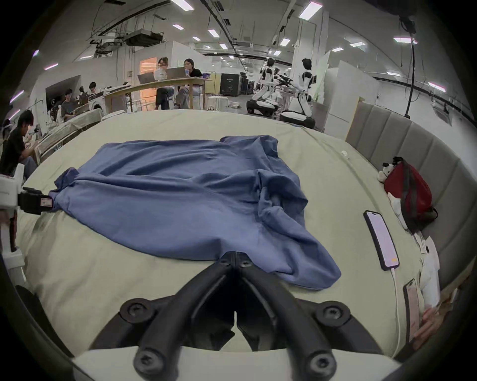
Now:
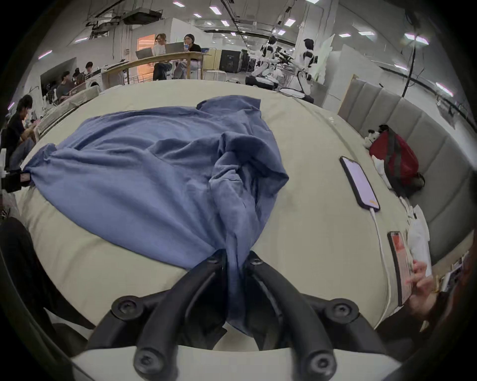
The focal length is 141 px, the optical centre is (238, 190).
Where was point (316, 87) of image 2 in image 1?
[315, 107]
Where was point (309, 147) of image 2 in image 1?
[336, 208]
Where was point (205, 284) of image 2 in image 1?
on the gripper
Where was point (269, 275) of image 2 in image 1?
on the gripper
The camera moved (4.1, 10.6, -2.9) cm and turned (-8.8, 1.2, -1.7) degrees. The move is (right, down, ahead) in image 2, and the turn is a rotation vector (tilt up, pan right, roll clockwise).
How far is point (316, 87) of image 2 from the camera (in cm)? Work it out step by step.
Match in image 1: (315, 107)
Lens distortion: too large to triangulate
Estimated depth ≈ 234.1 cm
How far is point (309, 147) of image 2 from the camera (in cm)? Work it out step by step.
Match in image 1: (336, 208)
Lens distortion: too large to triangulate
Estimated depth ≈ 29.7 cm
